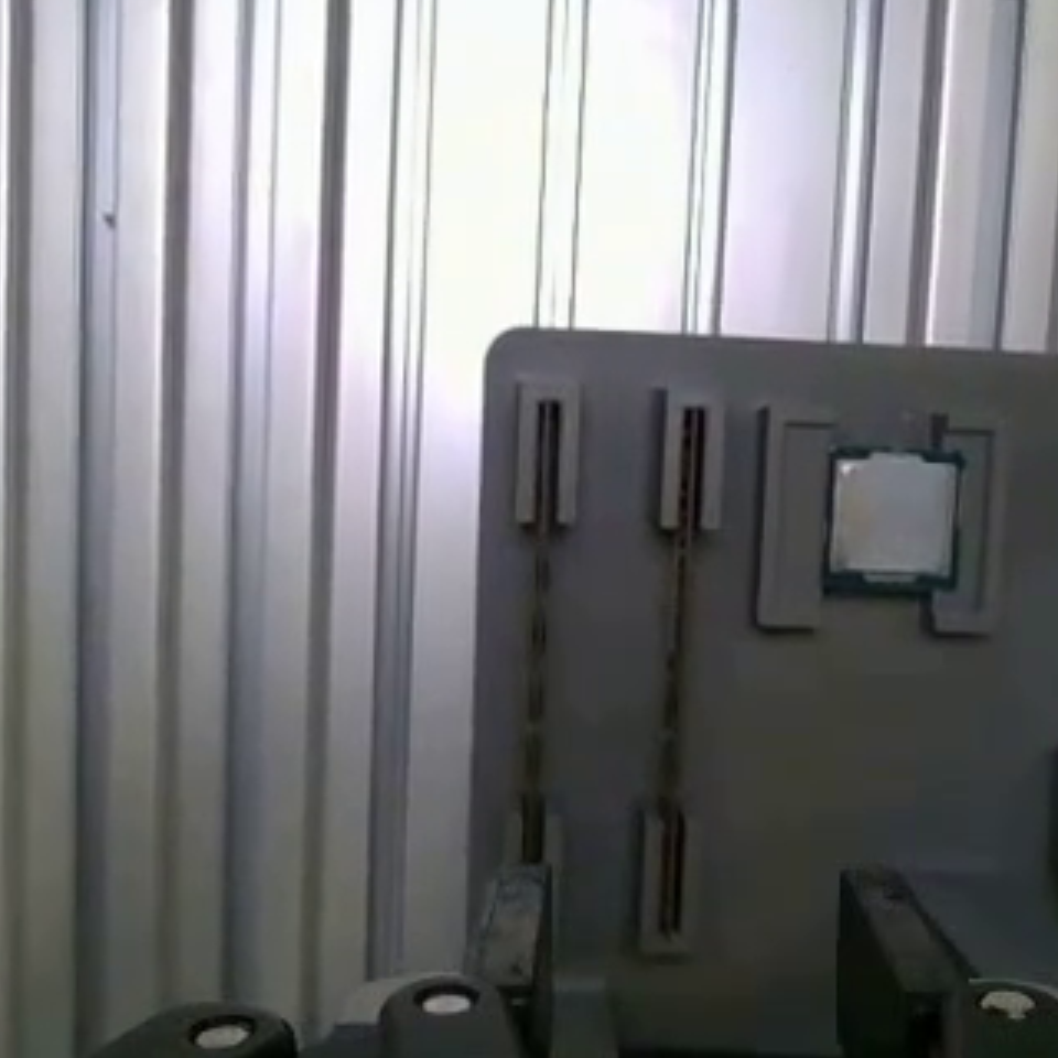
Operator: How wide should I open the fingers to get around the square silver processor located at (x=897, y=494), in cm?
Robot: 3.3
